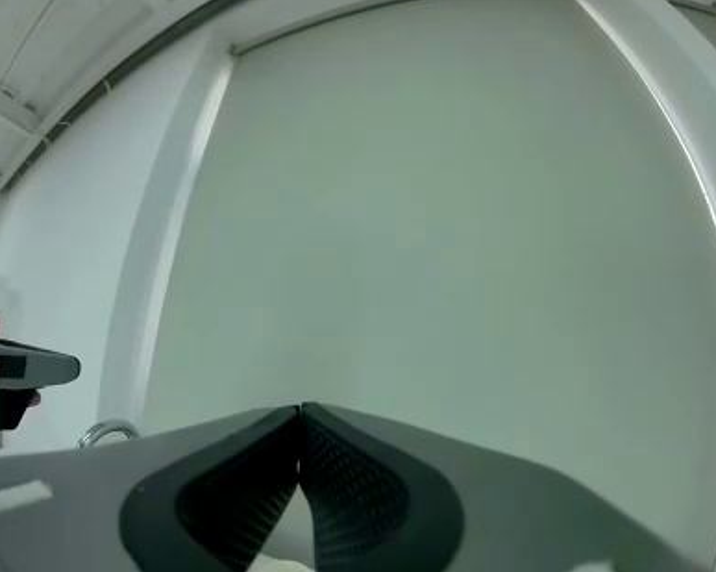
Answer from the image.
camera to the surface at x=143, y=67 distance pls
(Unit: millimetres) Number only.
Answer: 1129
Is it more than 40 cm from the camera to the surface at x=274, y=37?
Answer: Yes
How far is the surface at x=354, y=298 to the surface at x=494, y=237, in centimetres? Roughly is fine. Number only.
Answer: 32
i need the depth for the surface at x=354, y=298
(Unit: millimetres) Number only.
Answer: 600
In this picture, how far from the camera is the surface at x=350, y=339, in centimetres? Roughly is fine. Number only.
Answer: 58
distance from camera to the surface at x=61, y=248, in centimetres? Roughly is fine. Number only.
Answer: 80
